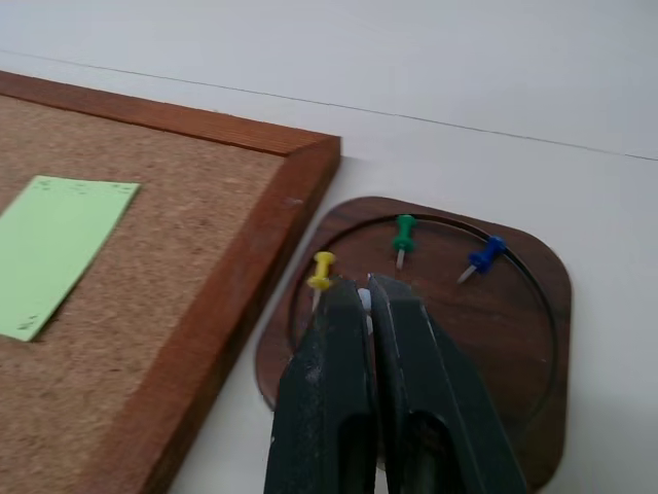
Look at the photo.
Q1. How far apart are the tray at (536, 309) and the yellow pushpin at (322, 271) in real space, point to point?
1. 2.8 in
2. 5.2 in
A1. 1

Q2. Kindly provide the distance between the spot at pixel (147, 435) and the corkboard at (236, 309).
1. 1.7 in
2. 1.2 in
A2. 1

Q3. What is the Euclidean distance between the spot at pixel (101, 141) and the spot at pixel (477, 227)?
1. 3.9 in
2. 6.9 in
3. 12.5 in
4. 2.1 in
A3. 2

